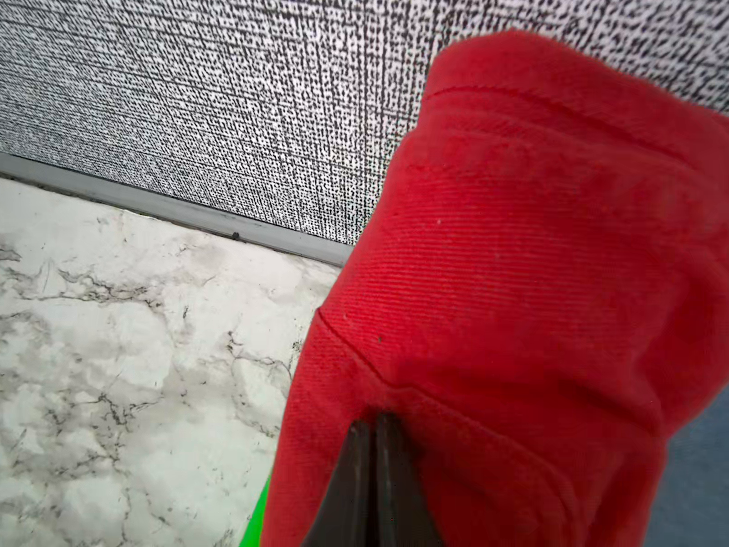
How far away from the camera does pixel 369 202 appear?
220 mm

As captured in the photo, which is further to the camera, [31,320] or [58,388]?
[31,320]

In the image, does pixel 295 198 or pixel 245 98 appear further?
pixel 295 198

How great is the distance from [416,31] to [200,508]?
10.49 inches

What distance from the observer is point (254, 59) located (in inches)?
6.60

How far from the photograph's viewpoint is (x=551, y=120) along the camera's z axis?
0.080 meters

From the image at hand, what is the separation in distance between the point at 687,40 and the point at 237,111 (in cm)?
21.8

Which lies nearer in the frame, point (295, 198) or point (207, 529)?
point (207, 529)

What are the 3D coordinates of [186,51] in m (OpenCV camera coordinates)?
(-0.102, -0.119, 0.175)

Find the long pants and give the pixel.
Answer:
(562, 283)

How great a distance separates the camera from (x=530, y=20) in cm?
11.0

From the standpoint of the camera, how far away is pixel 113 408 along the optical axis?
215 mm

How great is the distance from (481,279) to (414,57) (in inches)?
4.43

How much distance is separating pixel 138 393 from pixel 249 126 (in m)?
0.187

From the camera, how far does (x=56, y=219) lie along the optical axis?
0.283m

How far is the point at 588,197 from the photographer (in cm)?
7.4

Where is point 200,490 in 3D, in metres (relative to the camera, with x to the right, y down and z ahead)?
(-0.101, 0.124, 0.194)

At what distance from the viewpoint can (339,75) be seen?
0.158m
